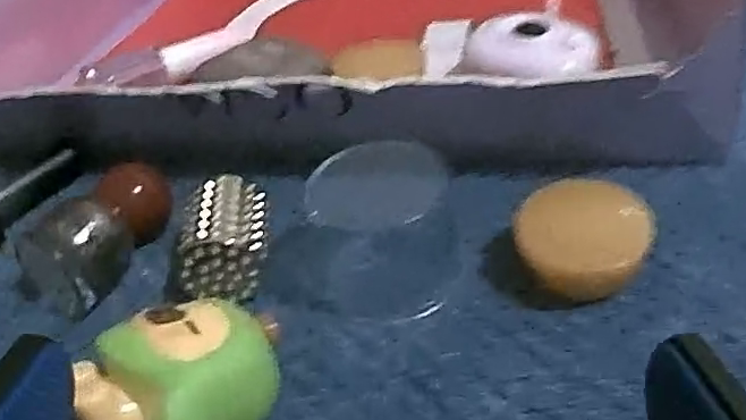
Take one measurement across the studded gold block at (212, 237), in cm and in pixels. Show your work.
Actual size ≈ 2.4 cm
Endpoints: (180, 233), (266, 245)
Apparent size = √((266 - 180)² + (245 - 233)²) = 87 px
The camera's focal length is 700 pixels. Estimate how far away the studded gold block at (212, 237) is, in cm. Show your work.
Distance = focal length · actual size / apparent size = 700 · 2.4 / 87 = 19.3 cm
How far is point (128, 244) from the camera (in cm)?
20.6
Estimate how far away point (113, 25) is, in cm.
39.0
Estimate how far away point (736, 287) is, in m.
0.166
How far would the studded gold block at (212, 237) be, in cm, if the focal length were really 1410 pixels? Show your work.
Distance = focal length · actual size / apparent size = 1410 · 2.4 / 87 = 38.9 cm
